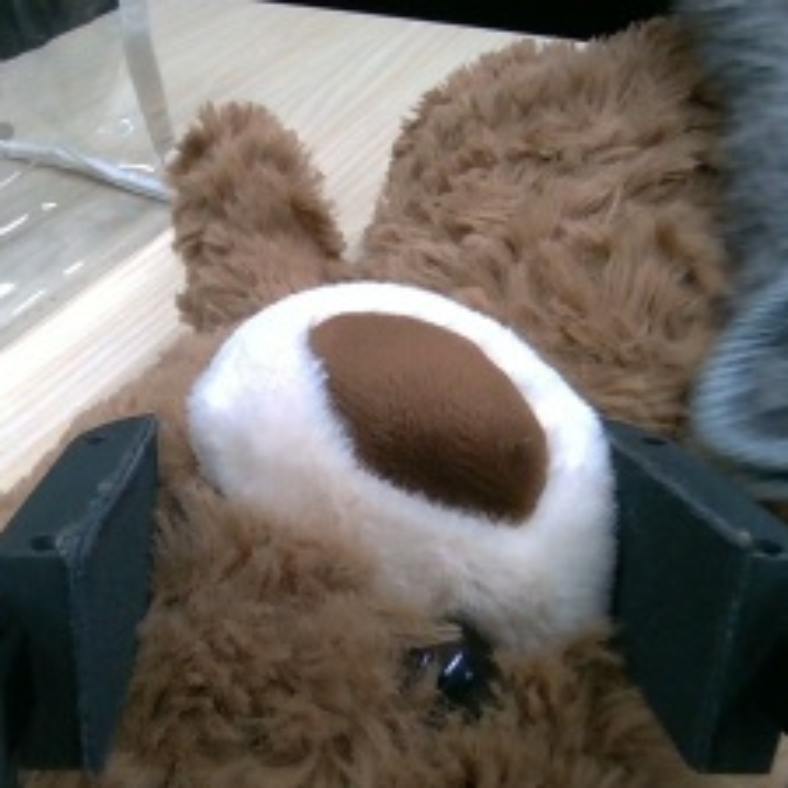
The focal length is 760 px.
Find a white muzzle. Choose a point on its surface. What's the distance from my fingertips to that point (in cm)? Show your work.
Where the fingertips would meet: pixel (362, 471), depth ~ 11.4 cm
White muzzle: pixel (432, 422), depth ~ 8.7 cm
Ahead = object depth - fingertip depth = 8.7 - 11.4 = -2.7 cm
Right of the fingertips ~ 0.6 cm
Down from the fingertips ~ -0.7 cm
Straight-line distance = sqrt(ahead**2 + right**2 + down**2) = sqrt((-2.7)**2 + 0.6**2 + (-0.7)**2) = 2.9 cm
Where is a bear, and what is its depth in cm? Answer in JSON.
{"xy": [253, 579], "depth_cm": 8.7}
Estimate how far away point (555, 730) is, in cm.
8.4
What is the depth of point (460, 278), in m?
0.144
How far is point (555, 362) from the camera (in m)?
0.125
